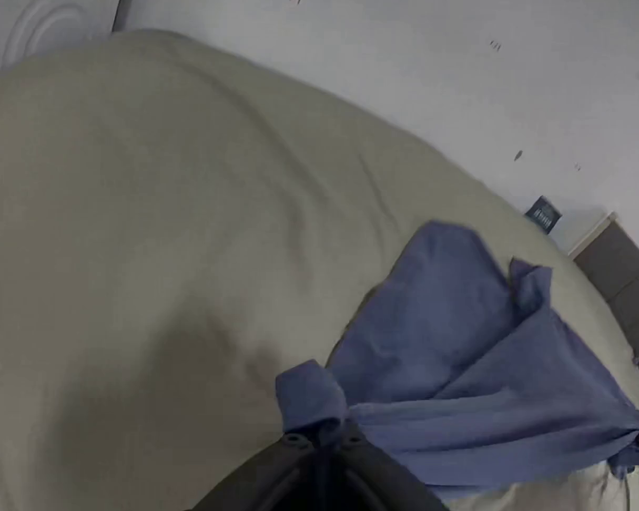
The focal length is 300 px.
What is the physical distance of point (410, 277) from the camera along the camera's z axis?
292mm

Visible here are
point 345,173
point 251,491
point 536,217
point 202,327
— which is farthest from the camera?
point 536,217

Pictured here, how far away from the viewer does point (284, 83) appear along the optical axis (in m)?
0.731

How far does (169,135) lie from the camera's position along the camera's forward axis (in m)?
0.302

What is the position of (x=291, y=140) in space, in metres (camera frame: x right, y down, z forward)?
(-0.040, -0.169, 0.418)

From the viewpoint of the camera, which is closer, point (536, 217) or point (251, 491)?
point (251, 491)

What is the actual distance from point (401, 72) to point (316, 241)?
0.894 m

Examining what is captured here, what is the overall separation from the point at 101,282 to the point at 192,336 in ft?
0.237

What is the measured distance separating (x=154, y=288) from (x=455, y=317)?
264mm

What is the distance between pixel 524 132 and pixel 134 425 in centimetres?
130.6

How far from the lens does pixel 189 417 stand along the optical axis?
135 millimetres

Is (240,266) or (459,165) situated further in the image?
(459,165)

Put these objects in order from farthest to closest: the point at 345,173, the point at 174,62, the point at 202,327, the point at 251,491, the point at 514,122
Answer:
the point at 514,122 → the point at 174,62 → the point at 345,173 → the point at 202,327 → the point at 251,491

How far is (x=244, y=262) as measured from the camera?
22.0 cm

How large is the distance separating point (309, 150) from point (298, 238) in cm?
20.4

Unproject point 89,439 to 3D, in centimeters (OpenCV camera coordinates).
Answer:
(-12.0, 8.9, 10.3)

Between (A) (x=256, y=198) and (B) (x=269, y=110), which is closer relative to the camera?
(A) (x=256, y=198)

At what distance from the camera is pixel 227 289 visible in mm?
198

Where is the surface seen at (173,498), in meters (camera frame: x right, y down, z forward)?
(-0.075, 0.118, 0.103)

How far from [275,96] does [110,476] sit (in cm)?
64.0

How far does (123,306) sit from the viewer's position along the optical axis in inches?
6.17

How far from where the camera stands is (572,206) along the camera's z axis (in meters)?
1.035

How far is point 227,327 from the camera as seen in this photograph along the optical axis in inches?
7.02
